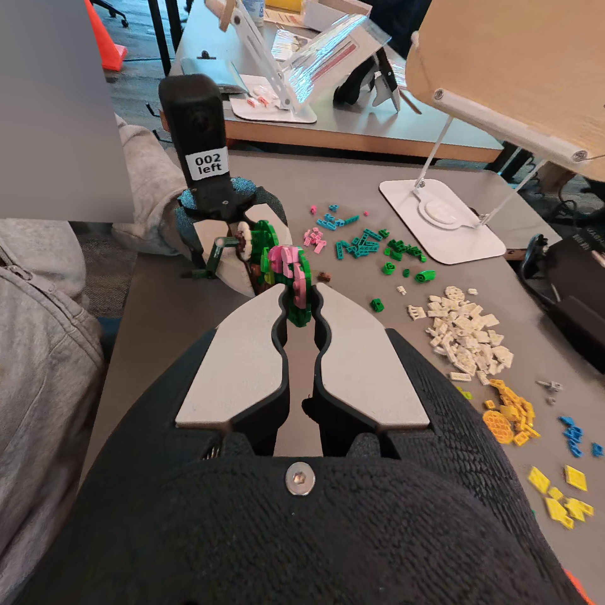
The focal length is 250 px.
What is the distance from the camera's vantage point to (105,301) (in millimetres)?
1087

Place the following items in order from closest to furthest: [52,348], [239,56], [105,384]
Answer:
[52,348] → [105,384] → [239,56]

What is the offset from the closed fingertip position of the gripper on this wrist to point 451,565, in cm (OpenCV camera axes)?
(2.4, 4.9, -10.5)

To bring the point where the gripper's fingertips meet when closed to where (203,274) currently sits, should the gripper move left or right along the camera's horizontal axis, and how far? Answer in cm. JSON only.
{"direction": "left", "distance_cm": 7.2}

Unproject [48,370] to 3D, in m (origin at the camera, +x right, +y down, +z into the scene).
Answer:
(-0.202, 0.054, 0.202)

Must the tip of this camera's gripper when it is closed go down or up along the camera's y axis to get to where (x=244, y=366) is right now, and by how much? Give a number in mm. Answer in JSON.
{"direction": "down", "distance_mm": 28}

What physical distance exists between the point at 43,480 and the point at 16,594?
0.095m

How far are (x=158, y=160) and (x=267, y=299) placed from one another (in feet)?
1.124

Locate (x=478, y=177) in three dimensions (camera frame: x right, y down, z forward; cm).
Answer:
(41.3, -29.3, 59.7)

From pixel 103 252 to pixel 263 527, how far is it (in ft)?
5.066

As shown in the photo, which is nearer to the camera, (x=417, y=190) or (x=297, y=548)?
(x=297, y=548)

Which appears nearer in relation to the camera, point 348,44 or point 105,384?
point 105,384

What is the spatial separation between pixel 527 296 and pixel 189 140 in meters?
0.501

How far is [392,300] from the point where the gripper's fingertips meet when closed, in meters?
0.244

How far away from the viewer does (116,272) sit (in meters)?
1.173

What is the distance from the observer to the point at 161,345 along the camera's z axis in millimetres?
269

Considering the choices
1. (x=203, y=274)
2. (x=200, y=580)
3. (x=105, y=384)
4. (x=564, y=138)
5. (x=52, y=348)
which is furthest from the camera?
(x=564, y=138)

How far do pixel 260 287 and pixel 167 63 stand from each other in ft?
3.492

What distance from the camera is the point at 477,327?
1.121 ft

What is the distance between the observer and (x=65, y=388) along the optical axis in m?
0.220

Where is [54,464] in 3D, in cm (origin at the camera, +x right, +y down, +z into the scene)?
(-22.2, 14.5, 22.7)

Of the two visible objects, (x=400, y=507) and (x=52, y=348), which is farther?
(x=52, y=348)

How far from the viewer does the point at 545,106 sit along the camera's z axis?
314 millimetres

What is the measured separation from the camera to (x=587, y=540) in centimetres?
23.0

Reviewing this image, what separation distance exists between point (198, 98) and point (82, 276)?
0.213 meters

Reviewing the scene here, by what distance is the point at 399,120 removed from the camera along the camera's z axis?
0.596 metres

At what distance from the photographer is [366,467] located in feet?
0.169
